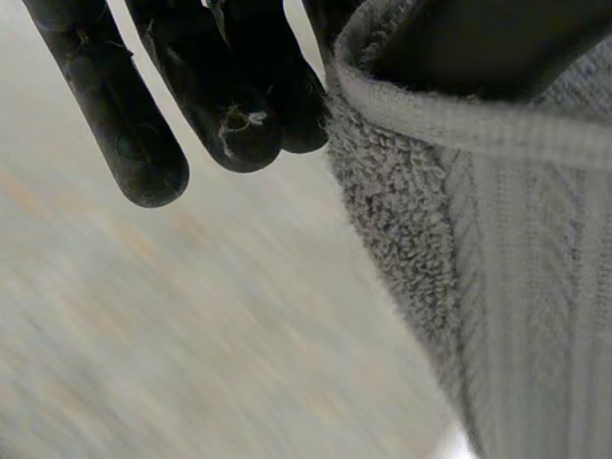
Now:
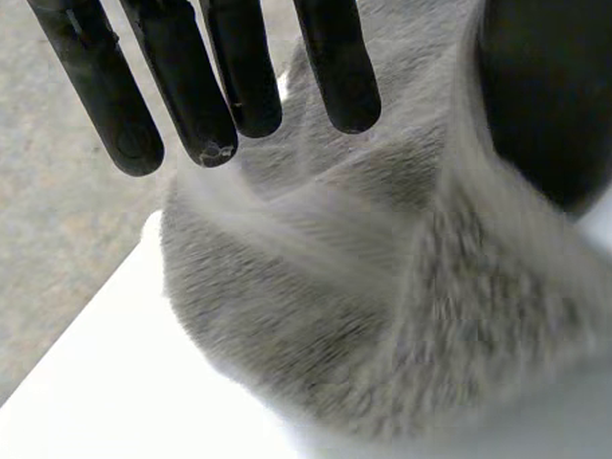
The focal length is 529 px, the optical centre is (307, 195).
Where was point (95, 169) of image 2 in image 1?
[410, 384]
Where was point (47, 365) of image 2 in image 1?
out of view
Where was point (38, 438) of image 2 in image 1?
out of view
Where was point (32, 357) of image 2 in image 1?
out of view
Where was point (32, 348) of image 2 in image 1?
out of view
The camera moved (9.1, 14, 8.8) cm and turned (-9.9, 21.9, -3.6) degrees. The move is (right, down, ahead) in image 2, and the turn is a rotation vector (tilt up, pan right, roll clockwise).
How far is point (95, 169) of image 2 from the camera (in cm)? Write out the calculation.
In image 1: (410, 384)
Lens distortion: small
With the camera's turn undone = (410, 384) rotated by (9.9, -21.9, 3.6) degrees = (196, 285)
Disparity in y = 285 - 169 = 116 px
Pixels from centre = 285 - 195 = 90 px
Depth = (focal length * move down - pixels from centre * move ahead) / disparity = (529 * 14 - 90 * 8.8) / 116 = (7406 - 792) / 116 = 6614 / 116 = 57.0 cm
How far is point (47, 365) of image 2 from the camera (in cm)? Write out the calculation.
In image 1: out of view, so can't triangulate
Depth by eye ≈ 51.1 cm
